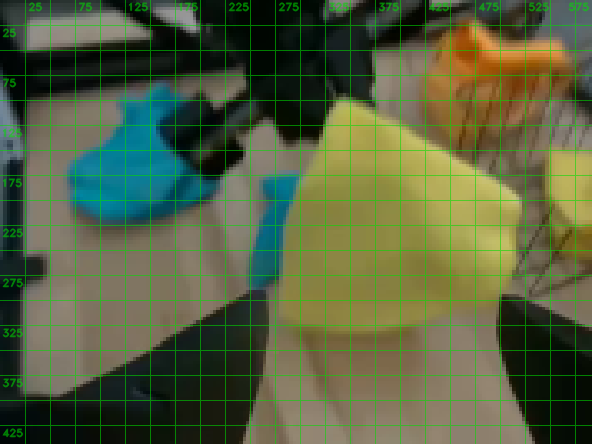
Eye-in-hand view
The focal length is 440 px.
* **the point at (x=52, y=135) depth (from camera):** 54.7 cm
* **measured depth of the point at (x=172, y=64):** 61.5 cm
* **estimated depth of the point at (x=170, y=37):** 59.8 cm
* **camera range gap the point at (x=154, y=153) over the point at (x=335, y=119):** 27.0 cm
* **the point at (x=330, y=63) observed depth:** 23.5 cm
